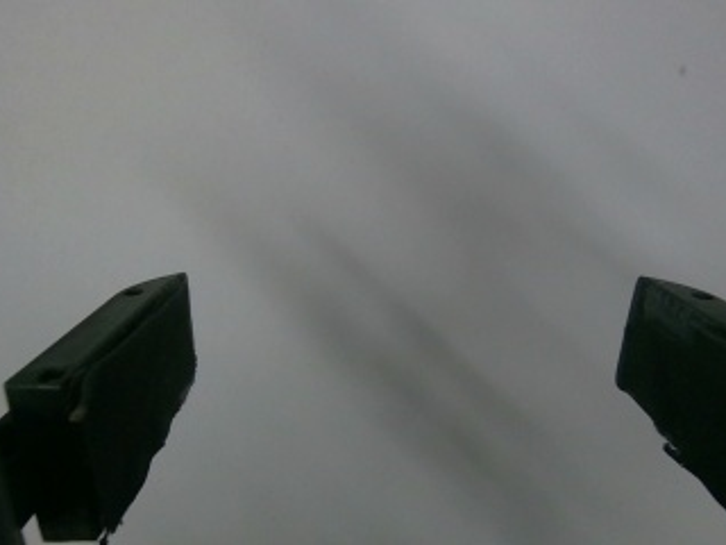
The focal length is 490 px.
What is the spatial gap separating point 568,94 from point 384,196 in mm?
79

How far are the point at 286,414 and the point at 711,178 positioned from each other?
0.18m

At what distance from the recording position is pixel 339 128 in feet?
0.61

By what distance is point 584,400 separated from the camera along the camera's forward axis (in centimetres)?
17.6

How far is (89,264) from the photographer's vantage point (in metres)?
0.18

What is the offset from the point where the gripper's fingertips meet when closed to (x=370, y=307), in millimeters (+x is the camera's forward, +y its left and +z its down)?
(68, 4, 4)

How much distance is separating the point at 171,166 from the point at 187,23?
0.188ft

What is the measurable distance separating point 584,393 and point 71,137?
214mm

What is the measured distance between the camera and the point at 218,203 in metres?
0.18

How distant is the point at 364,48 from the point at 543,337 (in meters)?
0.13

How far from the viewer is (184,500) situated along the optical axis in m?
0.18

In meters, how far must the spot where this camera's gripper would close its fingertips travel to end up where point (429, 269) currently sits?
0.07

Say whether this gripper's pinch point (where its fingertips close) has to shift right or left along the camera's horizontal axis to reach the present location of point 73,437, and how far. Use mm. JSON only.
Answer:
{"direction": "left", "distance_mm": 42}

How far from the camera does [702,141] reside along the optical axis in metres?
0.18

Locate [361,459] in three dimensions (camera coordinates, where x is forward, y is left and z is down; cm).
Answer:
(17.6, 0.0, 6.7)

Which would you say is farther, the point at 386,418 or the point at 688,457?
the point at 386,418

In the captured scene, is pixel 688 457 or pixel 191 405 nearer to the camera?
pixel 688 457

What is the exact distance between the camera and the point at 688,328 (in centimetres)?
7.6

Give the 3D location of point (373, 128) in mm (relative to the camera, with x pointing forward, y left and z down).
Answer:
(186, -4, -54)

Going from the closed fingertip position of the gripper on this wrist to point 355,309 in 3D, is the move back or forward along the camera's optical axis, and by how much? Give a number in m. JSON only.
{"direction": "forward", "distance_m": 0.068}

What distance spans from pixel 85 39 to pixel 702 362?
223 mm

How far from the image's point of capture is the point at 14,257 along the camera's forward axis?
183 mm

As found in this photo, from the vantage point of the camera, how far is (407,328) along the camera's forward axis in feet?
0.59

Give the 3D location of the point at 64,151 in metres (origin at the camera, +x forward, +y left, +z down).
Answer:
(0.186, 0.115, -0.047)
